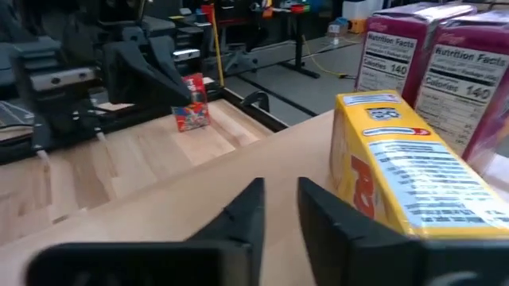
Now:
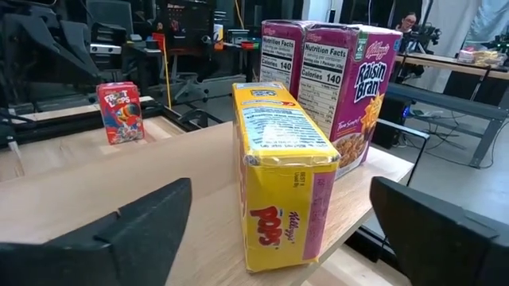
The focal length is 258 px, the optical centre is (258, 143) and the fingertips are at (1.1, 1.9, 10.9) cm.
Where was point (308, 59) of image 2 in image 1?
[439, 66]
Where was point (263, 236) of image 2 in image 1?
out of view
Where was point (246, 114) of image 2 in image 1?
[378, 155]
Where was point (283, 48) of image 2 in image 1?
[397, 48]
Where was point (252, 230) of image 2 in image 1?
out of view
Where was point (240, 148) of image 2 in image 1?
[384, 206]
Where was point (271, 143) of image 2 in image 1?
[434, 214]
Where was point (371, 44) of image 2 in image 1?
out of view
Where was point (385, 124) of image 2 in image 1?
out of view
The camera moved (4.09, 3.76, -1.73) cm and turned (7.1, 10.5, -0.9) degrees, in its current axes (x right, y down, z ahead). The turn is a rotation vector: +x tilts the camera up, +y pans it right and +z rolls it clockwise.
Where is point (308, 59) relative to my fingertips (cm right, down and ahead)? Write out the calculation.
In image 1: (439, 66)
Lens distortion: small
Without the rotation = (439, 66) rotated by (-7.1, -10.5, 0.9) degrees = (373, 108)
Disparity in x = 373 - 308 = 65 px
Pixels from centre = 373 - 258 = 115 px
Depth = (focal length * move right - pixels from centre * move ahead) / disparity = (258 * 4.09 - 115 * (-1.73)) / 65 = (1055.22 - (-198.95)) / 65 = 1254.17 / 65 = 19.3 cm
Right of the camera = (x - centre x) * depth / focal length = (308 - 258) * 19.3 / 258 = 3.7 cm
Down from the camera = (y - centre y) * depth / focal length = (59 - 143) * 19.3 / 258 = -6.3 cm
From the fingertips = (right, down, depth) - fingertips = (3.7, -6.3, 19.3) - (1.1, 1.9, 10.9) = (2.6, -8.2, 8.4) cm
Between the fingers? no
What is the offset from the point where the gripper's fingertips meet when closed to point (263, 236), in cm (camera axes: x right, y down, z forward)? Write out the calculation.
In image 1: out of view, so can't triangulate
Depth ~ 12.3 cm
Right of the camera = (x - centre x) * depth / focal length = (263 - 258) * 12.3 / 258 = 0.2 cm
Down from the camera = (y - centre y) * depth / focal length = (236 - 143) * 12.3 / 258 = 4.4 cm
From the fingertips = (right, down, depth) - fingertips = (0.2, 4.4, 12.3) - (1.1, 1.9, 10.9) = (-0.9, 2.5, 1.4) cm
Between the fingers? no
